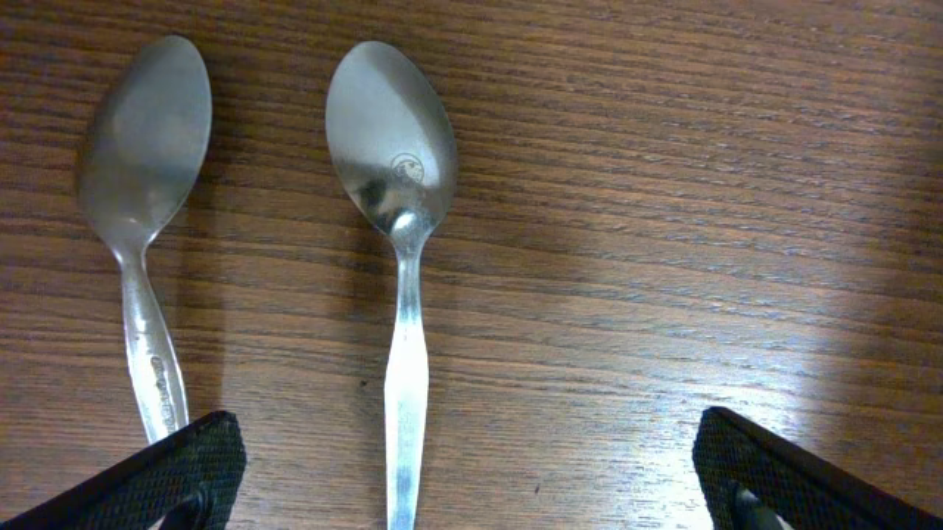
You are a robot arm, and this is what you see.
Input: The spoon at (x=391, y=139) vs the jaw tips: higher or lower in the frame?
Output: higher
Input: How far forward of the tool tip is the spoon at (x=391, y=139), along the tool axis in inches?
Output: 1.2 inches
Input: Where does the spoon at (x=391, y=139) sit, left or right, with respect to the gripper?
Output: left
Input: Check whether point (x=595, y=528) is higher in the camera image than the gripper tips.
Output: no
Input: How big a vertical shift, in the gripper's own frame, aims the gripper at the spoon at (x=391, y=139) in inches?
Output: up: 2.1 inches
